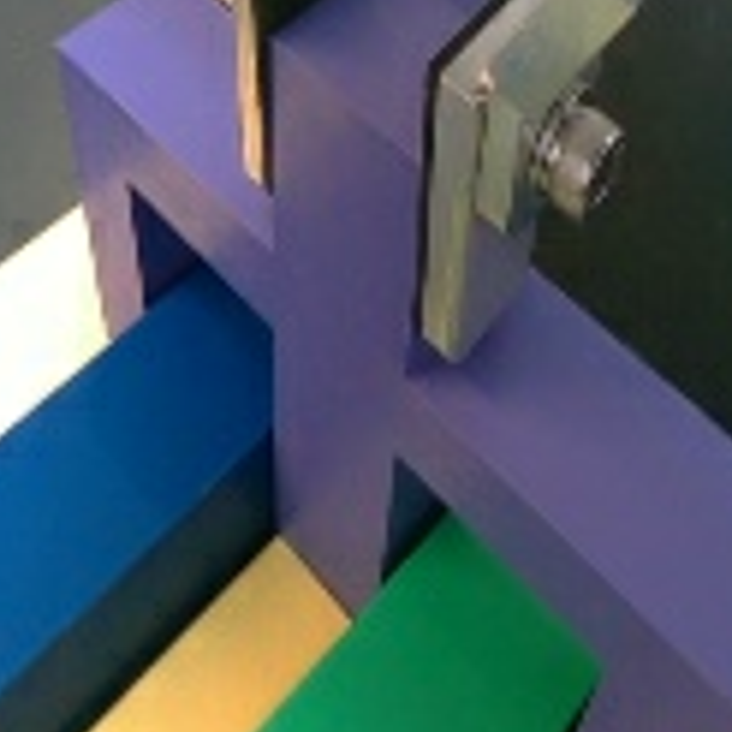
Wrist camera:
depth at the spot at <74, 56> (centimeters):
18
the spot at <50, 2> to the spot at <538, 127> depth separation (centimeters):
28
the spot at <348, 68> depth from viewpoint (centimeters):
13
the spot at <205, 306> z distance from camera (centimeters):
20
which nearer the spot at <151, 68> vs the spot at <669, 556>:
spot at <669, 556>
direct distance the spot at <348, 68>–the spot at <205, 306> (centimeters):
8
